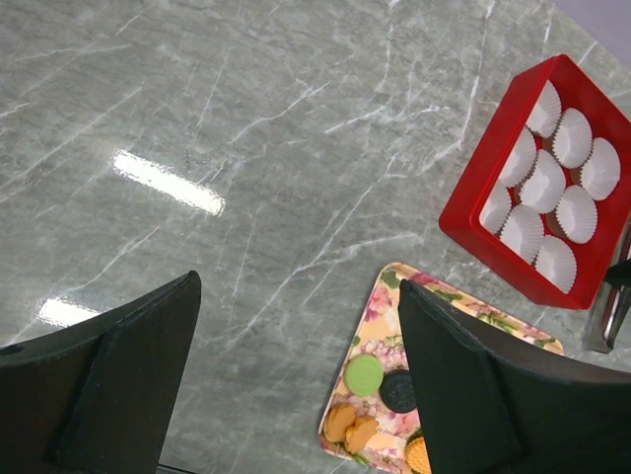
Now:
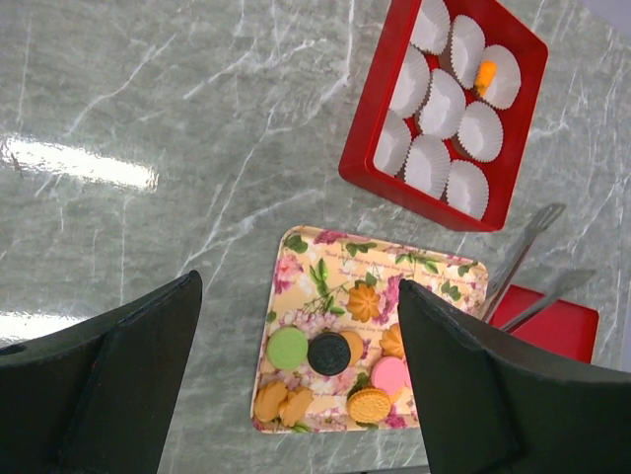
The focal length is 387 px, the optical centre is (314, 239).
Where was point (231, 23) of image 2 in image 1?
[375, 80]
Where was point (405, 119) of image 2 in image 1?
[508, 188]
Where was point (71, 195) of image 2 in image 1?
[220, 192]
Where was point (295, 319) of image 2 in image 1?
[375, 349]
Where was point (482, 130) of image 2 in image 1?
[575, 214]
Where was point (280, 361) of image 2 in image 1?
[355, 386]
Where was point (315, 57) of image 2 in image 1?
[437, 121]
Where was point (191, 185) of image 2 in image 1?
[314, 205]
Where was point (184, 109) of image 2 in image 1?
[323, 141]
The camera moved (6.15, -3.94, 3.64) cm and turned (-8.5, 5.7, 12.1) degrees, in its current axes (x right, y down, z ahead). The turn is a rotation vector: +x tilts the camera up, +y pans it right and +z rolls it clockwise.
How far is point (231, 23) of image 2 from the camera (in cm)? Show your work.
In image 1: (375, 80)
Lens distortion: small
Corrected for the turn = (375, 80) rotated by (8.5, -5.7, -12.1) degrees = (296, 4)
Parallax in x = 296 - 231 = 65 px
Pixels from centre = 296 - 314 = -18 px
Depth = (focal length × move right - pixels from centre × move ahead) / parallax = (387 × 6.15 - (-18) × 3.64) / 65 = (2380.05 - (-65.52)) / 65 = 2445.57 / 65 = 37.6 cm
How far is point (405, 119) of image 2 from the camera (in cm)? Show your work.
In image 1: (508, 188)
Lens distortion: small
Corrected for the turn = (508, 188) rotated by (8.5, -5.7, -12.1) degrees = (448, 96)
Parallax in x = 448 - 405 = 43 px
Pixels from centre = 448 - 314 = 134 px
Depth = (focal length × move right - pixels from centre × move ahead) / parallax = (387 × 6.15 - 134 × 3.64) / 43 = (2380.05 - 487.76) / 43 = 1892.29 / 43 = 44.0 cm
